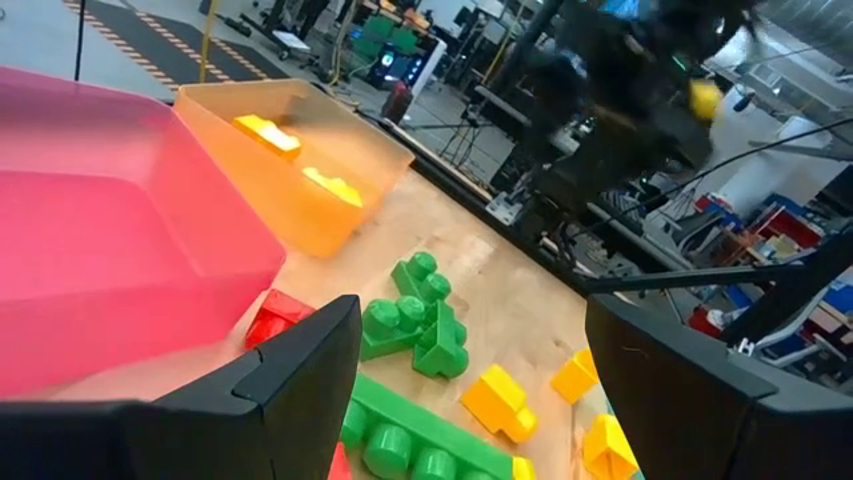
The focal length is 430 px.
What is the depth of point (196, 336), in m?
0.248
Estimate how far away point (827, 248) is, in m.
0.583
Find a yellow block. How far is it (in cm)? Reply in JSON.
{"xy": [493, 399], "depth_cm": 33.9}
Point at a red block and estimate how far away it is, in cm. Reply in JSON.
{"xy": [283, 312], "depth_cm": 27.3}
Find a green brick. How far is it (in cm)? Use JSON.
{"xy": [409, 440], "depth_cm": 25.8}
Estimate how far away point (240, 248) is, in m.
0.282
